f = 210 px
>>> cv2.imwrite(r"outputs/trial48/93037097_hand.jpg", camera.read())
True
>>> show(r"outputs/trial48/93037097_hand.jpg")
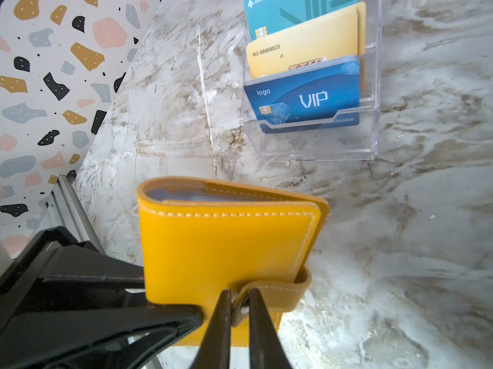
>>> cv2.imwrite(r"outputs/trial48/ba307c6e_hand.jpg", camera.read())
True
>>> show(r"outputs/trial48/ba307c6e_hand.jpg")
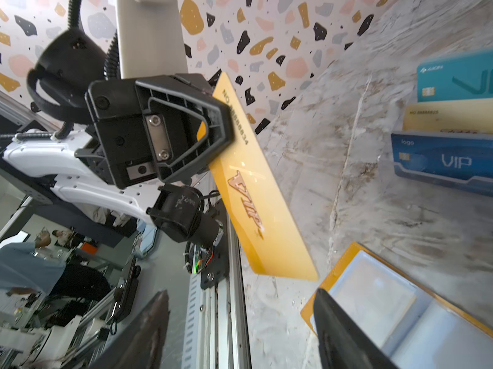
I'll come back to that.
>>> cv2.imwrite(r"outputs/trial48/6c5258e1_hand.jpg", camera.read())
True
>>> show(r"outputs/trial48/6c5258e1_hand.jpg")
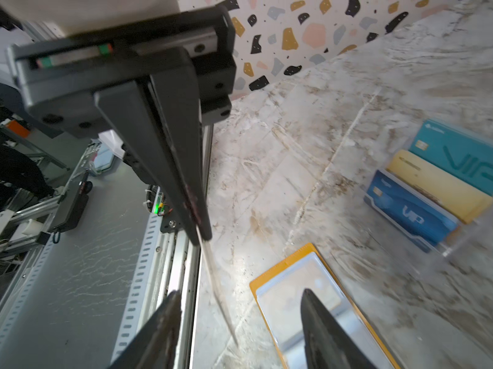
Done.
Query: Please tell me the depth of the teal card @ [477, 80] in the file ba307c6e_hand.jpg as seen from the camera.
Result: roughly 19.4 cm
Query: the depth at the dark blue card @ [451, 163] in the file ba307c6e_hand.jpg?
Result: roughly 19.8 cm
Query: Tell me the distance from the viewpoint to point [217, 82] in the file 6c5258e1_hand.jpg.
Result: roughly 12.8 cm
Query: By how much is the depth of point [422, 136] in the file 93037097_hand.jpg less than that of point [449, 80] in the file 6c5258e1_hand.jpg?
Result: 18.7 cm
